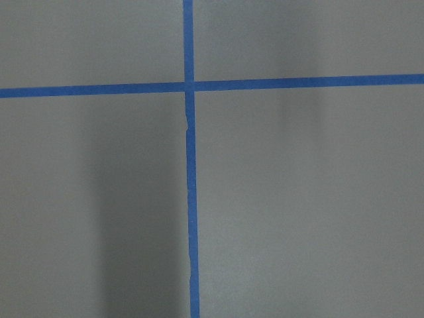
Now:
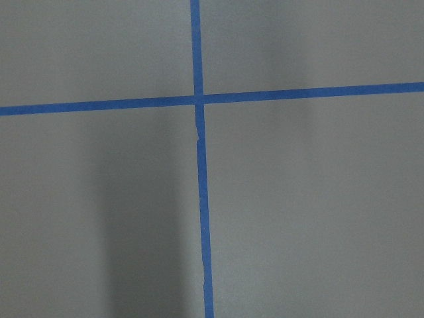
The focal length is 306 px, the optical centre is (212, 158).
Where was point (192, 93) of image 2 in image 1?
[182, 80]
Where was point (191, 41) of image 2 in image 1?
[182, 24]
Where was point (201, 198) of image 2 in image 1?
[189, 190]
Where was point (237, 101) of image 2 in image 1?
[230, 89]
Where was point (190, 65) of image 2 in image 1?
[181, 50]
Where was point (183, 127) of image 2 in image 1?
[172, 115]
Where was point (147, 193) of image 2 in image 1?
[133, 183]
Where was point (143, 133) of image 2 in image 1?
[130, 120]
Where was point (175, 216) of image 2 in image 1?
[162, 208]
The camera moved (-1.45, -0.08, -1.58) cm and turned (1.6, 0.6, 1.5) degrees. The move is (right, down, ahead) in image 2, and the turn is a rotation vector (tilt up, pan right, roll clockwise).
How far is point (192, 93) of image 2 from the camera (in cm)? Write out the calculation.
Match in image 1: (182, 80)
Lens distortion: small
Without the rotation = (182, 80) rotated by (-1.6, -0.6, -1.5) degrees = (177, 90)
Shift in x = 177 - 192 = -15 px
Pixels from centre = 177 - 212 = -35 px
Depth = (focal length * move right - pixels from centre * move ahead) / shift = (306 * (-1.45) - (-35) * (-1.58)) / (-15) = (-443.7 - 55.3) / (-15) = -499 / (-15) = 33.3 cm
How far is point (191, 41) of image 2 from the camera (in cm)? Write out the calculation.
Match in image 1: (182, 24)
Lens distortion: small
Without the rotation = (182, 24) rotated by (-1.6, -0.6, -1.5) degrees = (176, 35)
Shift in x = 176 - 191 = -15 px
Pixels from centre = 176 - 212 = -36 px
Depth = (focal length * move right - pixels from centre * move ahead) / shift = (306 * (-1.45) - (-36) * (-1.58)) / (-15) = (-443.7 - 56.88) / (-15) = -500.58 / (-15) = 33.4 cm
